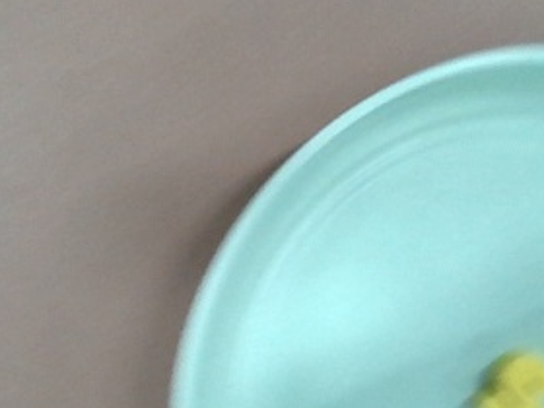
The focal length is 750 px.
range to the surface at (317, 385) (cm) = 21
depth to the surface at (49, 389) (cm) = 21
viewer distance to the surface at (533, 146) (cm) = 21
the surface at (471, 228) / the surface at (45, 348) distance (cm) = 12
